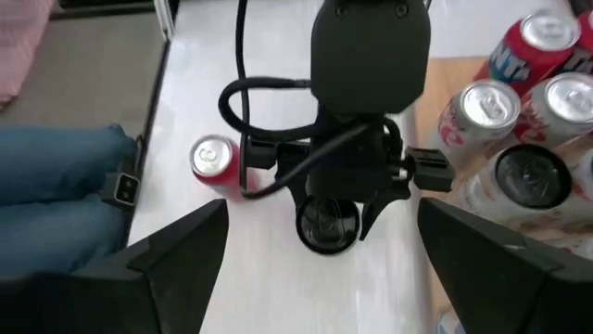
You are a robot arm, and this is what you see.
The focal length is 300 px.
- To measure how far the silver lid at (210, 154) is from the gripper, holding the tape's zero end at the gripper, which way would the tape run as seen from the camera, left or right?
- Left.
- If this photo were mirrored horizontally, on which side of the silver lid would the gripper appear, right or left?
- Left.
